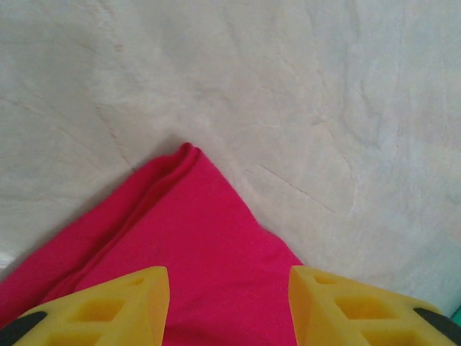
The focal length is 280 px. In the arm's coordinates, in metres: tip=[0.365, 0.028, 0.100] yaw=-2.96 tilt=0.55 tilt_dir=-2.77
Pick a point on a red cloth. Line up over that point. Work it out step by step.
Red cloth: pixel (175, 216)
Where the gripper would land: (159, 202)
Error right in the image ≈ 0.008 m
Error up in the image ≈ -0.011 m
Image right, in the arm's axes = (cos(yaw), sin(yaw)) = (cos(-2.96), sin(-2.96)) = (-0.984, -0.181)
Image up, in the arm's axes = (-sin(yaw), cos(yaw)) = (0.181, -0.984)
Move = error right × image right + error up × image up = 0.008 × (-0.984, -0.181) + (-0.011) × (0.181, -0.984) = (-0.010, 0.009) m
New position = tip + move = (0.365, 0.028) + (-0.010, 0.009) = (0.355, 0.037) m
Distance to move = √((-0.010)² + 0.009²) = 0.013 m
Lined up before the move (within 0.02 m)? 0.013 < 0.02, so yes
